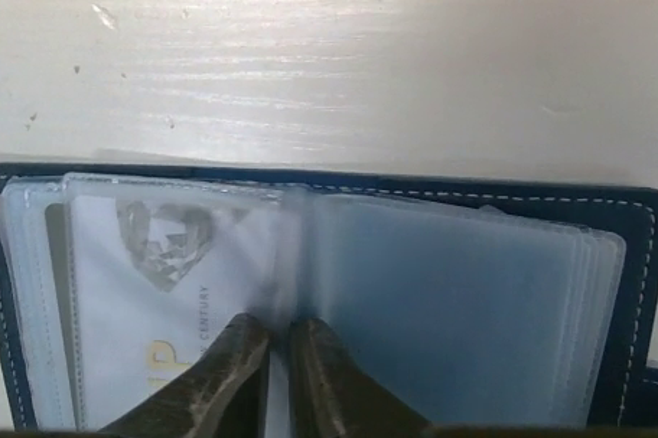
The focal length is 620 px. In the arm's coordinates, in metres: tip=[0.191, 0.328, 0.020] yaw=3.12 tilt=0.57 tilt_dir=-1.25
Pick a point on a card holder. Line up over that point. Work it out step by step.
Card holder: pixel (642, 396)
Spot straight below the gripper: (280, 326)
Error right in the picture ≈ 0.085 m
Error up in the picture ≈ -0.011 m
Picture right, in the arm's axes = (cos(yaw), sin(yaw)) = (cos(3.12), sin(3.12)) = (-1.000, 0.022)
Picture up, in the arm's axes = (-sin(yaw), cos(yaw)) = (-0.022, -1.000)
Move = error right * picture right + error up * picture up = 0.085 * (-1.000, 0.022) + (-0.011) * (-0.022, -1.000) = (-0.085, 0.013) m
Goal = tip + move = (0.191, 0.328) + (-0.085, 0.013) = (0.106, 0.341) m
Distance to move = sqrt((-0.085)^2 + 0.013^2) = 0.086 m
Lined up already (within 0.02 m)? 0.086 >= 0.02, so no
